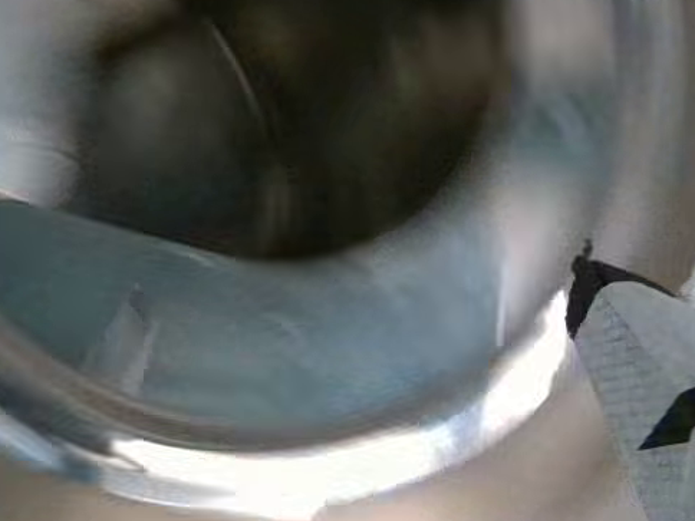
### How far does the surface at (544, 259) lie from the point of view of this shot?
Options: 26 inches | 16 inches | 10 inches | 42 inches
10 inches

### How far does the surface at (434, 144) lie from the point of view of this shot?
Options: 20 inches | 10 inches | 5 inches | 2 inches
10 inches

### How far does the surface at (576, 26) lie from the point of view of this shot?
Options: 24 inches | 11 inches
11 inches

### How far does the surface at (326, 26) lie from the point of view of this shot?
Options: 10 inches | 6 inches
10 inches

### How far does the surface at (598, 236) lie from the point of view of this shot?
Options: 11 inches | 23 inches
11 inches

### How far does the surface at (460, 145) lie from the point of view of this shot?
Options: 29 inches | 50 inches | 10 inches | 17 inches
10 inches

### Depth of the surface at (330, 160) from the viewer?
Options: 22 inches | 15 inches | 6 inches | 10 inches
10 inches

